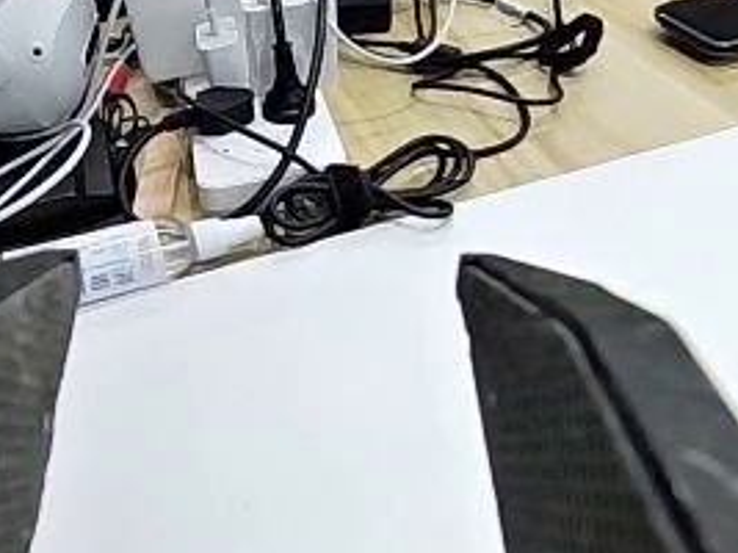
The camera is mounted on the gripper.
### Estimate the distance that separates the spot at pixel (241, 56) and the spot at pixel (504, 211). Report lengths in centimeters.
They're about 18.7cm apart.

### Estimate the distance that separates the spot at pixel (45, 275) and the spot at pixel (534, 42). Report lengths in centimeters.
They're about 55.5cm apart.

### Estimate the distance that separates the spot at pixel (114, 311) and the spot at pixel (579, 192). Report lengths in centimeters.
They're about 26.1cm apart.

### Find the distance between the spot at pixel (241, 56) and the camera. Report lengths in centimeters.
Roughly 51.0cm.

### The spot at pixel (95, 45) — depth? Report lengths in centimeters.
53.8cm from the camera.

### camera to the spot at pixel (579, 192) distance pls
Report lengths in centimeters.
47.7cm from the camera.

